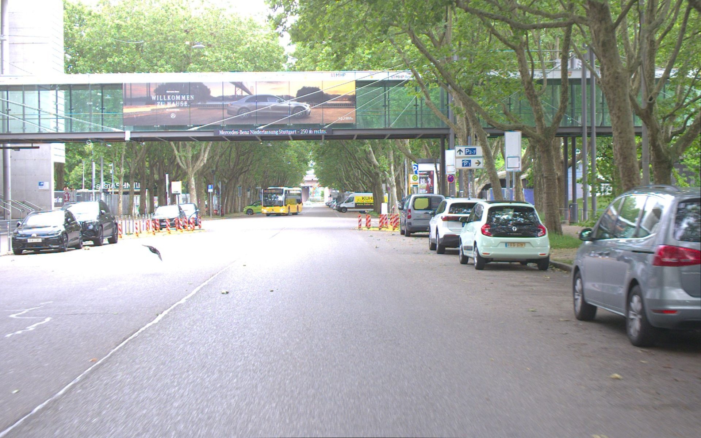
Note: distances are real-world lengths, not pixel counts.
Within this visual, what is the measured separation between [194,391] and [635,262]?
19.0 feet

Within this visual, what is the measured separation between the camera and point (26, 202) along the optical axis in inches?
2883

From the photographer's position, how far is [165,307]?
1756cm

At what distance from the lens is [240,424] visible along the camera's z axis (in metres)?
8.50

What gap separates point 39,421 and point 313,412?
1.91 meters

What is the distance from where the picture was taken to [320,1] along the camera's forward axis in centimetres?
3950

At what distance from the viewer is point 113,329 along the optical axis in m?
14.7

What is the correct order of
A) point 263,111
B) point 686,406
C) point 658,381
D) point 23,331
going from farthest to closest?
point 263,111
point 23,331
point 658,381
point 686,406

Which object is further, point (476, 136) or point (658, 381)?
point (476, 136)

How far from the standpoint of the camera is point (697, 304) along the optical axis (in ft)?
40.3

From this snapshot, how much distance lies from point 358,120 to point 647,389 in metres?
54.5

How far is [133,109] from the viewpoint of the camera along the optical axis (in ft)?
211

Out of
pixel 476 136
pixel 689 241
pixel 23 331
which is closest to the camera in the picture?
pixel 689 241

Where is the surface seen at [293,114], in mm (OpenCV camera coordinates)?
(-2817, -5128, 64470)

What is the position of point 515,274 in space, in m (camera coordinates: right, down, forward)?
(3.56, 1.26, 26.64)

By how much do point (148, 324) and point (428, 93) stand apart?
45661 mm

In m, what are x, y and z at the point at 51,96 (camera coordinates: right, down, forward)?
(-15.31, -6.05, 64.60)

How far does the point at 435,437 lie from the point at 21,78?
195ft

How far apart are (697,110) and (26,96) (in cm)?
3323

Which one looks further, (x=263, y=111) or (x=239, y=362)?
(x=263, y=111)

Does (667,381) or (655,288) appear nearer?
(667,381)

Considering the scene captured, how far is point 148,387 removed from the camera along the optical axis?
10070mm

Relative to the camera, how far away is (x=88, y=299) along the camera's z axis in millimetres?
19470
